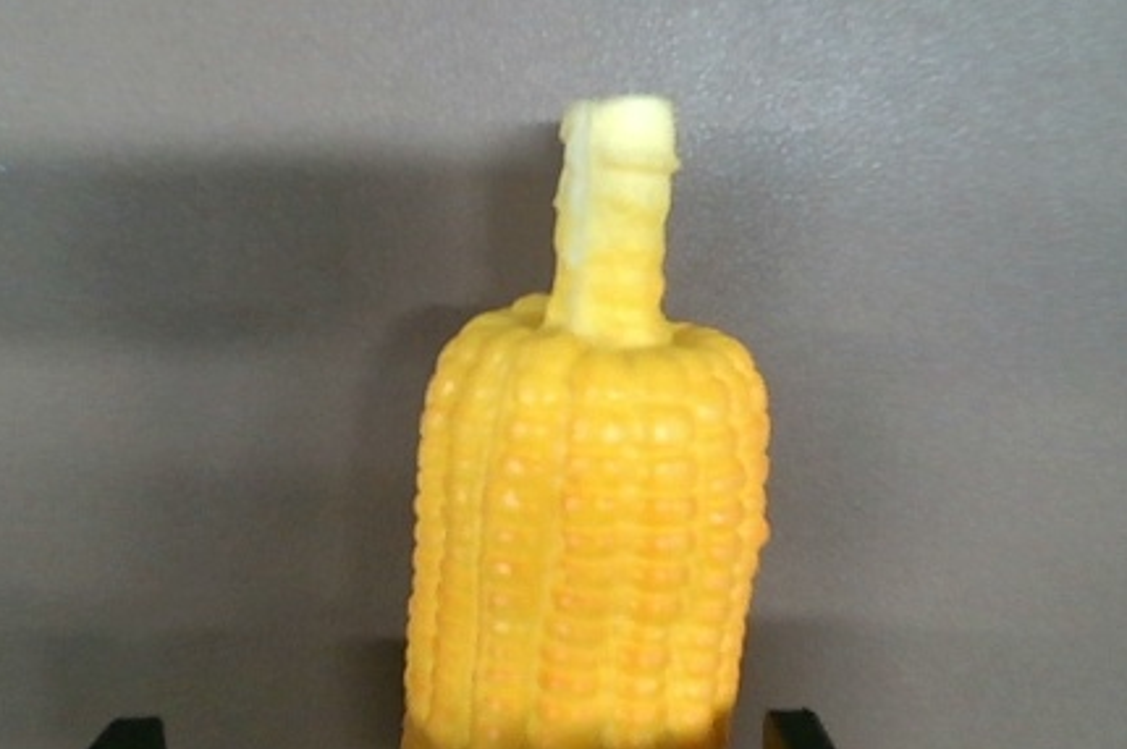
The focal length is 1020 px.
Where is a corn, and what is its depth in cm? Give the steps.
Location: (591, 538)
Edges: (417, 532), (757, 554)
Apparent size = √((757 − 417)² + (554 − 532)²) = 341 px
Real size ≈ 4.4 cm
Distance = focal length × real size ÷ apparent size = 1020 × 4.4 ÷ 341 = 13.2 cm
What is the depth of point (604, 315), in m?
0.127
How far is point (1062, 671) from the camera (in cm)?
16.9
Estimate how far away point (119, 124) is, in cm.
15.4
